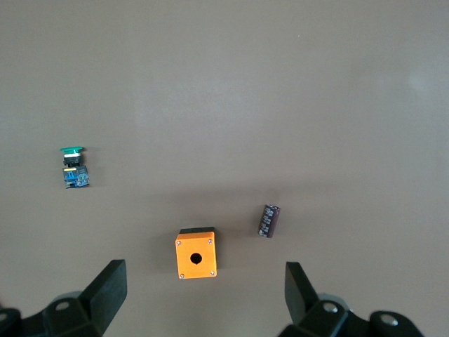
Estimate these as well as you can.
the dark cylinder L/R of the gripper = right
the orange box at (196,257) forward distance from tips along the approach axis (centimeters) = 34
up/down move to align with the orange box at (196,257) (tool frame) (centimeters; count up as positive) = -15
